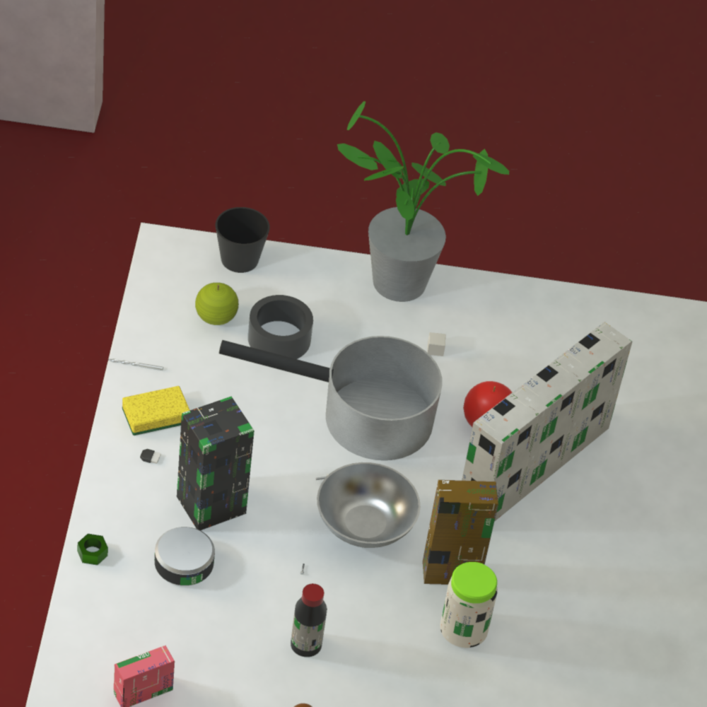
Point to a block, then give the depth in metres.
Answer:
[436,343], 3.575 metres

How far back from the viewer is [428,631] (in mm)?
3232

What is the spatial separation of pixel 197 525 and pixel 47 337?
1.288 meters

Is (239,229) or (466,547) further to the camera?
(239,229)

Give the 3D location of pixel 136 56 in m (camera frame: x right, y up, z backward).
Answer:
(-0.482, 0.660, -5.100)

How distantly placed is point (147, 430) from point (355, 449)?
12.28 inches

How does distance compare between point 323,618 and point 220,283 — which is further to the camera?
point 220,283

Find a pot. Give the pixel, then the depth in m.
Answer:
(369, 393), 3.521 m

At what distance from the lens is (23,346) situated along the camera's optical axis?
448.2 cm

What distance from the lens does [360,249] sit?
475.6 centimetres

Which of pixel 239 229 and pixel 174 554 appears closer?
pixel 174 554

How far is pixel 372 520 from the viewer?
3.352 m

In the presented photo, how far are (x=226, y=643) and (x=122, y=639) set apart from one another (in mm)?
144

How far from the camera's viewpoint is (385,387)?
139.10 inches

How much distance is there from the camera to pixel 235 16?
5.228 meters

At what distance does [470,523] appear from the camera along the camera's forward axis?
10.458 feet

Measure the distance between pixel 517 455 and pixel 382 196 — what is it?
5.445 feet

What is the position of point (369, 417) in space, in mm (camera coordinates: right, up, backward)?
(23, -94, -3367)

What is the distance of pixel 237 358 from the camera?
3406 millimetres
